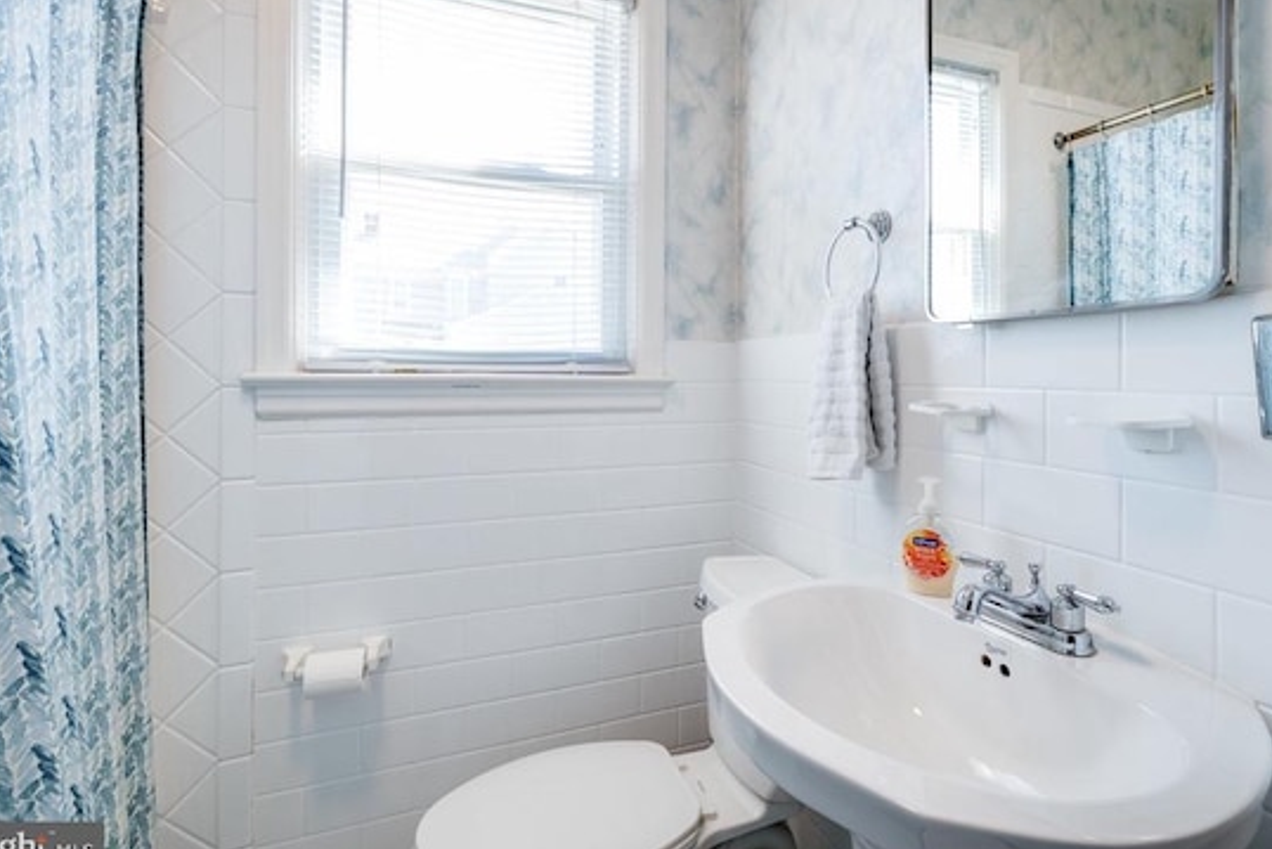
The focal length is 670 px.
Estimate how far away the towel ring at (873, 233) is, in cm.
127.3
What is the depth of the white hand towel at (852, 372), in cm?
120.3
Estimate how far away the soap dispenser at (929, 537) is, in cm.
102.6
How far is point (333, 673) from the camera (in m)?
1.31
